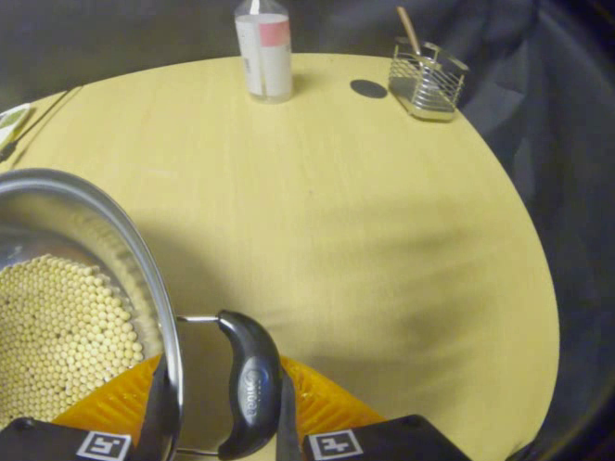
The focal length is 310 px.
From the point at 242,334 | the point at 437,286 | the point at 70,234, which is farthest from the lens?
the point at 437,286

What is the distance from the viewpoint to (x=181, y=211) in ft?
0.720

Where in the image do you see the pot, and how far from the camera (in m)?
(20, 202), 0.121 m

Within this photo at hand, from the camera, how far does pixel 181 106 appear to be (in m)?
0.301

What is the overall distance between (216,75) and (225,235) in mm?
295

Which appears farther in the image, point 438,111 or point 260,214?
point 438,111

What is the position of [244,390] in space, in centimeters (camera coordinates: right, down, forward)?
(-2.0, 7.2, 9.9)

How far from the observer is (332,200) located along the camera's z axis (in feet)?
0.818

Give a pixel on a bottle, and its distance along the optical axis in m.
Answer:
(264, 40), 0.249 m

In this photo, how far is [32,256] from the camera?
0.144m

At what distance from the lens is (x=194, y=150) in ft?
0.852

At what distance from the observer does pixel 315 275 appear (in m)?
0.209

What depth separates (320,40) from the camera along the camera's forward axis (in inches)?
16.29

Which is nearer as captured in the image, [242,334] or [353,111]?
[242,334]

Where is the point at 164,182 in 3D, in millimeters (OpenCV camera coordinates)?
(-122, -49, 234)

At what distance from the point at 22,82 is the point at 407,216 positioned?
0.630 meters

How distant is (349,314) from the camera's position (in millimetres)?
196

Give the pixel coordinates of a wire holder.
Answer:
(427, 77)

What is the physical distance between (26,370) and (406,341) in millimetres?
263

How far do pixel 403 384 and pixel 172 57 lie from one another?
55.0cm
